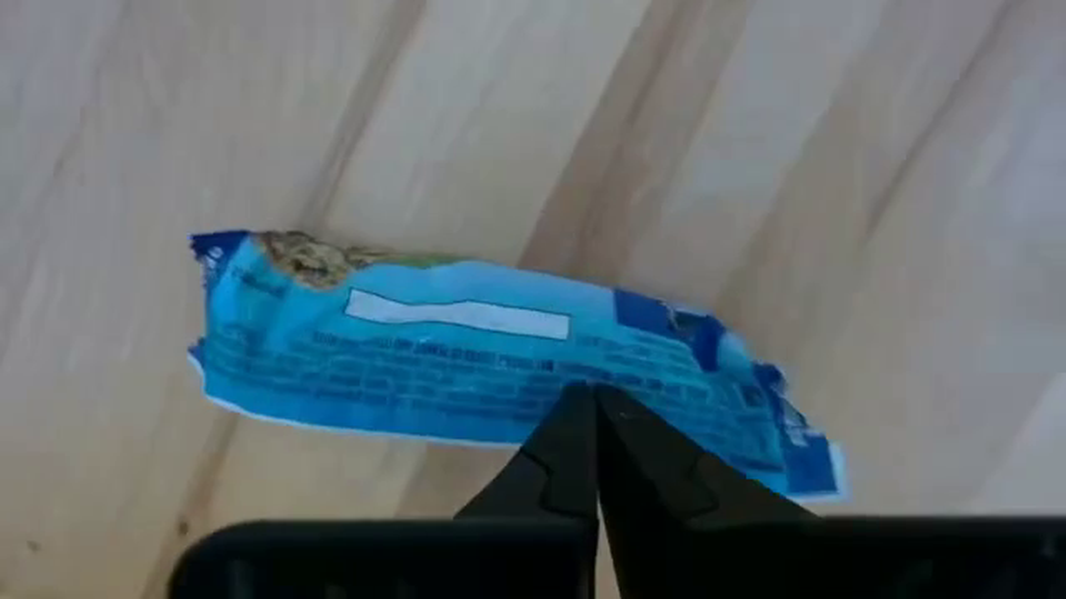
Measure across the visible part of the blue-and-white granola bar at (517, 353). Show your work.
Actual size ≈ 3.9 cm
Edge pixels: (504, 444), (530, 271)
Size in pixels = √((530 - 504)² + (444 - 271)²) = 175 px
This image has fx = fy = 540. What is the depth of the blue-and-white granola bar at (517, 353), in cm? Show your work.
Depth = focal length · actual size / size in pixels = 540 · 3.9 / 175 = 12.0 cm
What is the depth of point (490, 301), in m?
0.117
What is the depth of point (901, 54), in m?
0.127
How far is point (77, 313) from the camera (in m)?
0.131
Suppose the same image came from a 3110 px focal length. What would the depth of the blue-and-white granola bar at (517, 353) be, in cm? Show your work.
Depth = focal length · actual size / size in pixels = 3110 · 3.9 / 175 = 69.3 cm
